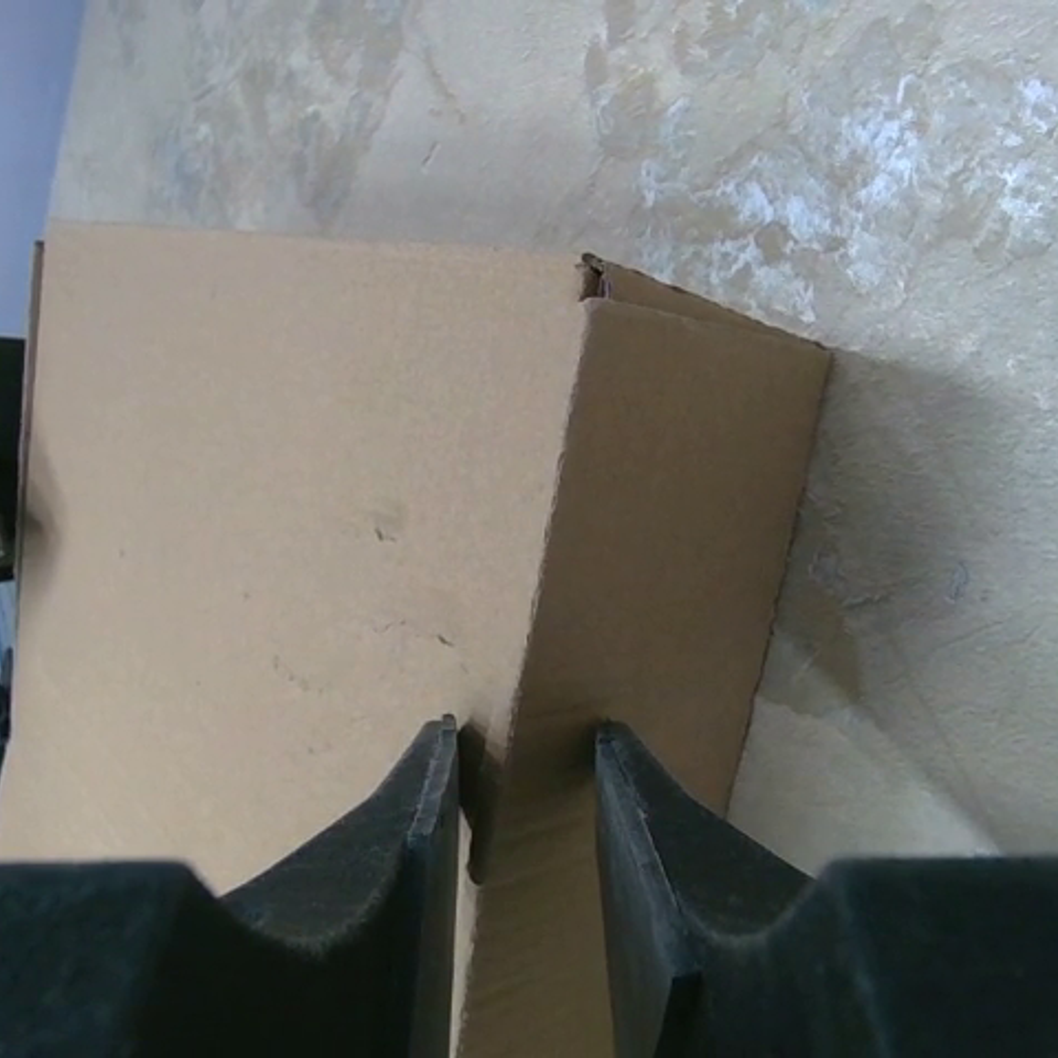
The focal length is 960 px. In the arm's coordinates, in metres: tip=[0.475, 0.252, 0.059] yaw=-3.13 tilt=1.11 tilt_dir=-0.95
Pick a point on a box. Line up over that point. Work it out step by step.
Box: pixel (417, 463)
Spot straight below the gripper: (710, 686)
Error right in the image ≈ -0.018 m
Error up in the image ≈ 0.038 m
Image right, in the arm's axes = (cos(yaw), sin(yaw)) = (cos(-3.13), sin(-3.13)) = (-1.000, -0.012)
Image up, in the arm's axes = (-sin(yaw), cos(yaw)) = (0.012, -1.000)
Move = error right × image right + error up × image up = -0.018 × (-1.000, -0.012) + 0.038 × (0.012, -1.000) = (0.018, -0.038) m
Goal = tip + move = (0.475, 0.252) + (0.018, -0.038) = (0.493, 0.214) m
Distance to move = √(0.018² + (-0.038)²) = 0.042 m
Lined up before the move (within 0.02 m)? 0.042 ≥ 0.02, so no
